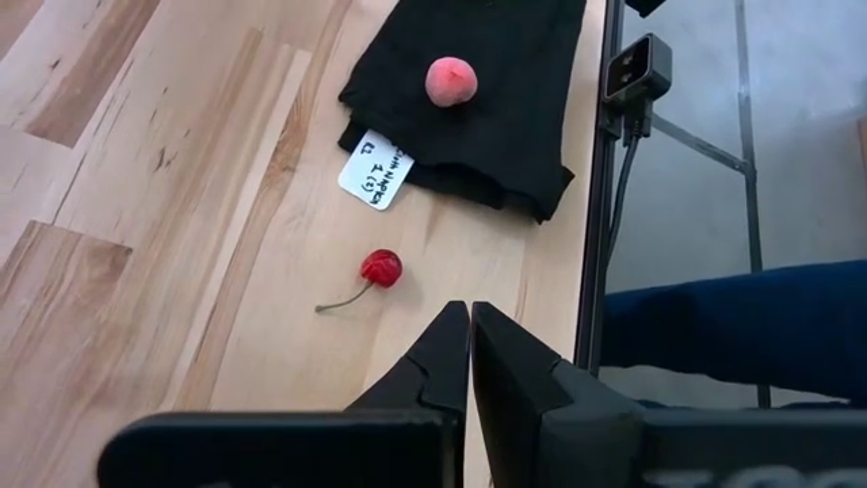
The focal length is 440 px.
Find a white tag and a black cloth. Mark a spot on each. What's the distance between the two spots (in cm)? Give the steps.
White tag: pixel (377, 167), depth ≈ 28.0 cm
Black cloth: pixel (482, 144), depth ≈ 29.4 cm
Gap in the image plane ≈ 7.1 cm
Depth gap = 29.4 - 28.0 = 1.4 cm
Distance = sqrt(gap in the image plane^2 + depth gap^2) = sqrt(7.1^2 + 1.4^2) = 7.2 cm
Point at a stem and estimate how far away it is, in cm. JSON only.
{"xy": [320, 307], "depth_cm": 25.1}
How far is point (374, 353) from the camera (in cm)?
25.6
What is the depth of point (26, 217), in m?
0.207
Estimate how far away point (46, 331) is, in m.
0.201
